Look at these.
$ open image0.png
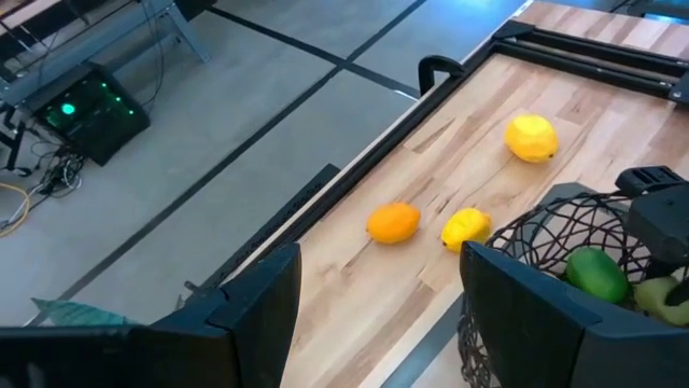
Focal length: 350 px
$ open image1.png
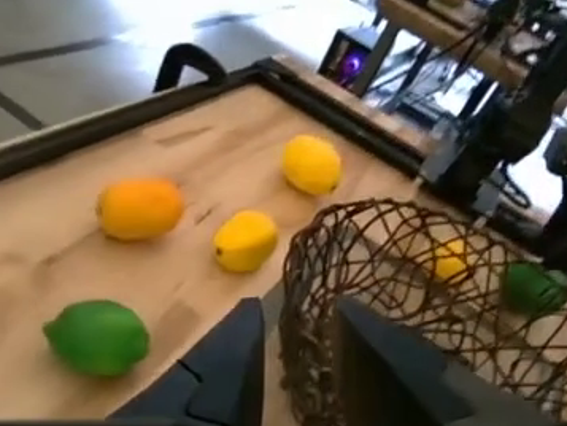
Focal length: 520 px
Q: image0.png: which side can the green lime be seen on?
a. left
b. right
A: b
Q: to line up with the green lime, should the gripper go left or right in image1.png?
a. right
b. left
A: b
